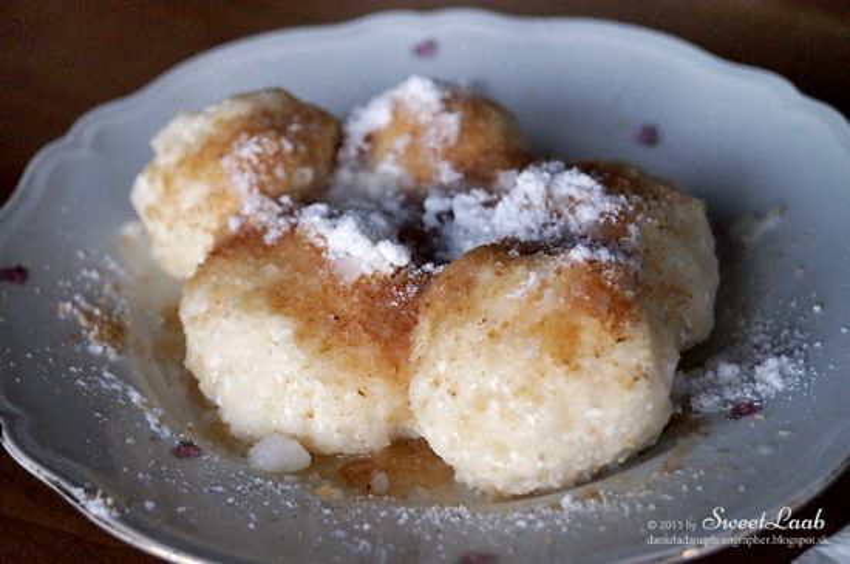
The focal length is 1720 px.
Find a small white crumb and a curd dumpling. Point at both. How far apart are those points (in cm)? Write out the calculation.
Small white crumb: pixel (278, 455), depth ≈ 37.0 cm
Curd dumpling: pixel (537, 370), depth ≈ 34.4 cm
Difference across the image ≈ 5.7 cm
Depth difference = 37.0 − 34.4 = 2.6 cm
Distance = √(difference across the image² + depth difference²) = √(5.7² + 2.6²) = 6.3 cm
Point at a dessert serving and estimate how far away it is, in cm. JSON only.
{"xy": [424, 286], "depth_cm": 37.6}
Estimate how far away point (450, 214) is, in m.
0.404
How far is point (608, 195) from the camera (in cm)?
38.2
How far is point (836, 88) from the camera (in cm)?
48.7
